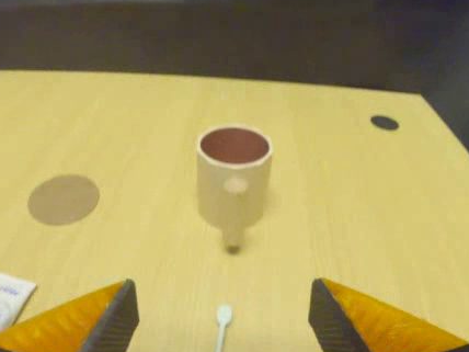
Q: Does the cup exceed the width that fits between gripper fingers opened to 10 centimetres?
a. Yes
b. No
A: b. No
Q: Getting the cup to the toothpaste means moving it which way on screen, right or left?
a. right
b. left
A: b. left
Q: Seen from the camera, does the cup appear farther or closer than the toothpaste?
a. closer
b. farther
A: b. farther
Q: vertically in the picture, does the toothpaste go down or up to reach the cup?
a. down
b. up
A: b. up
